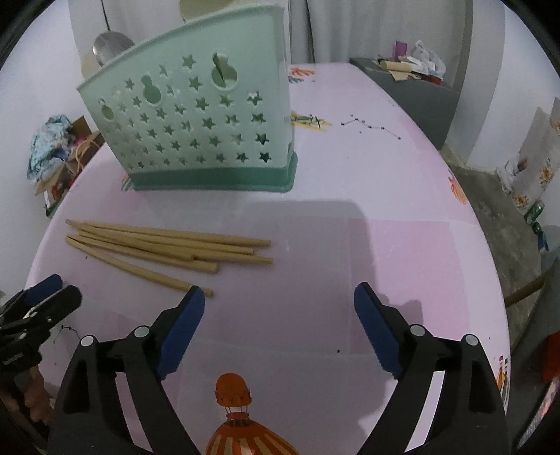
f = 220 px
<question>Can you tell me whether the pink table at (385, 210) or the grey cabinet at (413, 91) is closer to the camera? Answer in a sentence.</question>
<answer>Of the grey cabinet at (413, 91) and the pink table at (385, 210), the one nearer the lens is the pink table.</answer>
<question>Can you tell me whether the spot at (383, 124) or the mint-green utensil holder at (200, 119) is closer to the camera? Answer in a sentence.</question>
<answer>Of the mint-green utensil holder at (200, 119) and the spot at (383, 124), the one nearer the lens is the mint-green utensil holder at (200, 119).</answer>
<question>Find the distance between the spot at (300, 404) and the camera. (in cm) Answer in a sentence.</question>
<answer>The camera is separated from the spot at (300, 404) by 9.0 cm.</answer>
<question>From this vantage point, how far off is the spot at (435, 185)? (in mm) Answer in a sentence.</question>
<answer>The distance from the camera to the spot at (435, 185) is 168 mm.</answer>
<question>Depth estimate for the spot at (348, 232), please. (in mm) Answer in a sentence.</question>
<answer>The spot at (348, 232) sits 150 mm from the camera.</answer>
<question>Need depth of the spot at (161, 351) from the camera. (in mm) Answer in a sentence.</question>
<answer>The distance from the camera to the spot at (161, 351) is 60 mm.</answer>
